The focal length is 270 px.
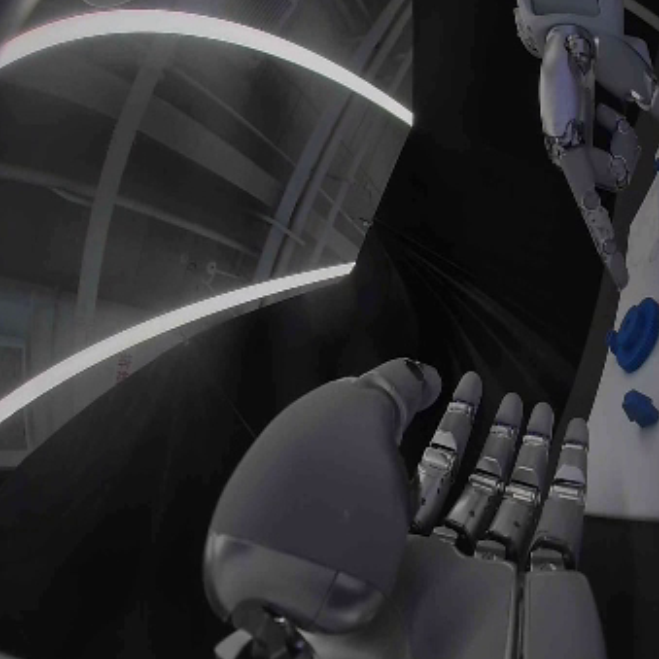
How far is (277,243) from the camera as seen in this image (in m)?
2.94

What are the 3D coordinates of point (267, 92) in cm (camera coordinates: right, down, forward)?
(-61.9, -171.7, 210.4)

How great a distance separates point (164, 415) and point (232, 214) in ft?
6.72

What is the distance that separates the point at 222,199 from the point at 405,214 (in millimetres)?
1658

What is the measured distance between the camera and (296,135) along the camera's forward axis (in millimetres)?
2520

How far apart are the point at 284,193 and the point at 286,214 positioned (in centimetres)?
19.2

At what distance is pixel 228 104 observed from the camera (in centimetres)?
190.3

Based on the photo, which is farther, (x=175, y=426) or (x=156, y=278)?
(x=156, y=278)

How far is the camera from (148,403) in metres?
0.72

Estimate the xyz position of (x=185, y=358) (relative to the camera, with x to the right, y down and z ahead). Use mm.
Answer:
(-507, 67, 876)

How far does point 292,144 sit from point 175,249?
1.37 metres

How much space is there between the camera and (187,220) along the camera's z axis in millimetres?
2101

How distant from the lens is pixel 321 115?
2591 millimetres

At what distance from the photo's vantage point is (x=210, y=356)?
0.91 m

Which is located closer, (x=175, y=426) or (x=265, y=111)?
(x=175, y=426)

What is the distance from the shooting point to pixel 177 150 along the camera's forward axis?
1.76m

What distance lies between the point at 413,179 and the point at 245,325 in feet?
3.83

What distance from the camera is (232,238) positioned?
2.52m

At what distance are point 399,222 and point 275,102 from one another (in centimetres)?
167.2

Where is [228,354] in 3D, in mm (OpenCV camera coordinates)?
(-365, 65, 934)
